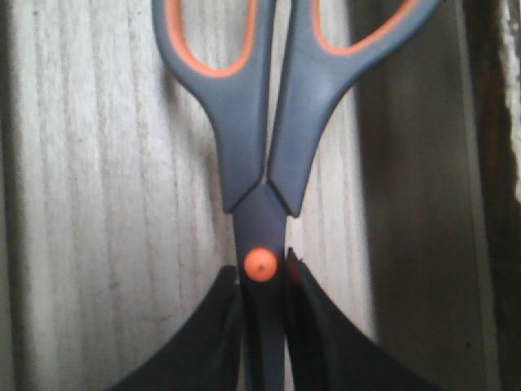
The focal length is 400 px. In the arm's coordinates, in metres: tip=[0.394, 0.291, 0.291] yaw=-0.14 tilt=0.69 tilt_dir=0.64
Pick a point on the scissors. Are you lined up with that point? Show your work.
Scissors: at (278, 301)
Going straight down, the gripper lands at: (268, 296)
Error right in the picture ≈ -0.002 m
Error up in the picture ≈ 0.000 m
Picture right, in the arm's axes = (cos(yaw), sin(yaw)) = (cos(-0.14), sin(-0.14)) = (0.990, -0.140)
Picture up, in the arm's axes = (-sin(yaw), cos(yaw)) = (0.140, 0.990)
Move = error right · picture right + error up · picture up = -0.002 · (0.990, -0.140) + 0.000 · (0.140, 0.990) = (-0.002, 0.000) m
Target = tip + move = (0.394, 0.291) + (-0.002, 0.000) = (0.392, 0.291) m
Distance to move = √((-0.002)² + 0.000²) = 0.002 m
Lined up (within 0.02 m)? 0.002 < 0.02, so yes
